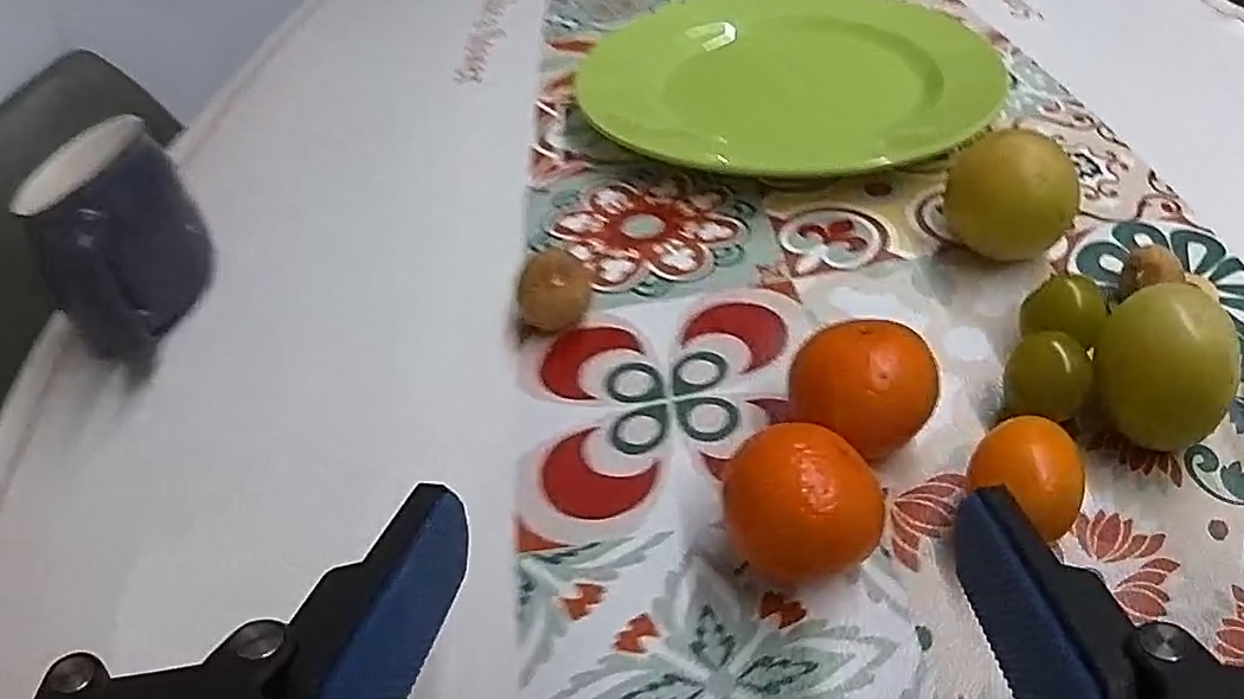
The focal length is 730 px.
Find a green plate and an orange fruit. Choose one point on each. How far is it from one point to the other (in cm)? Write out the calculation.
Green plate: pixel (748, 81), depth ≈ 37.3 cm
Orange fruit: pixel (800, 492), depth ≈ 15.8 cm
Difference across the image ≈ 15.9 cm
Depth difference = 37.3 − 15.8 = 21.5 cm
Distance = √(difference across the image² + depth difference²) = √(15.9² + 21.5²) = 26.7 cm
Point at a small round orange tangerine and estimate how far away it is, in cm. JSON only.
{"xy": [1024, 455], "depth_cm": 16.6}
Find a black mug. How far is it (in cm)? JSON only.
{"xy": [115, 230], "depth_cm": 23.4}
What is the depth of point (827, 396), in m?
0.186
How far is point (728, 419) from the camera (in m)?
0.219
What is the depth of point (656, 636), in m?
0.170
